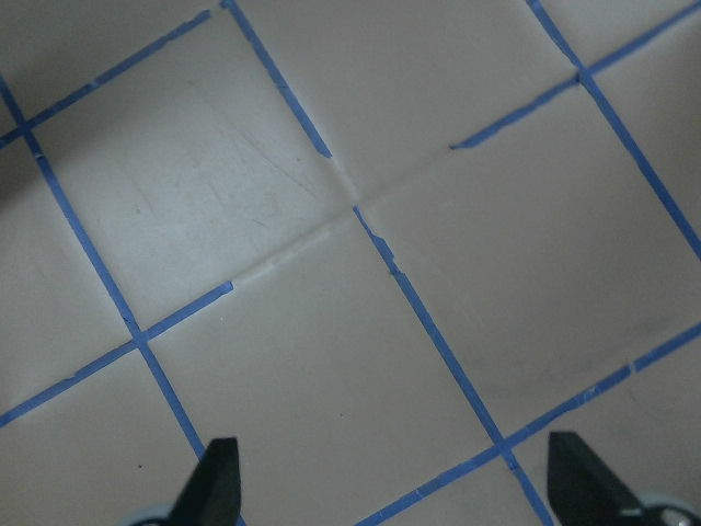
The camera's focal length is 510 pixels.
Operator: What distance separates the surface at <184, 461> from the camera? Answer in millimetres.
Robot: 463mm
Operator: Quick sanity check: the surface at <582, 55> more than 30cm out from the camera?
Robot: Yes
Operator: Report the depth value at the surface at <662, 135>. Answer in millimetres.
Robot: 454mm
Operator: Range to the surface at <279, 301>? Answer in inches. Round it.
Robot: 18in
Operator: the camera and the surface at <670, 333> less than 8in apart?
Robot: No
